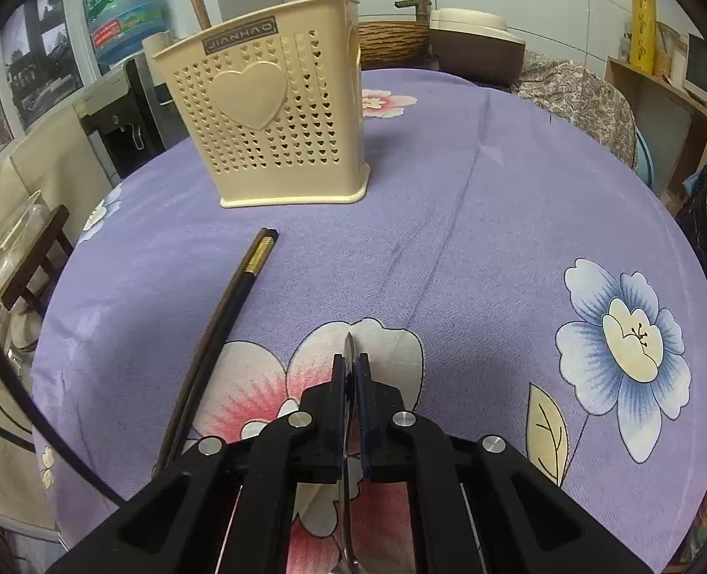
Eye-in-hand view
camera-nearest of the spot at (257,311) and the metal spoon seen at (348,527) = the metal spoon seen at (348,527)
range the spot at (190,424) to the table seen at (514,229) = 9 in
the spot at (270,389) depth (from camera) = 5 in
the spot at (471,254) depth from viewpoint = 7 in
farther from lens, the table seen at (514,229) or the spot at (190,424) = the table seen at (514,229)
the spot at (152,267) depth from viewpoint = 8 in
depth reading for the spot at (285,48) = 5 in
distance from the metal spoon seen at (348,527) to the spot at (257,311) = 5 in
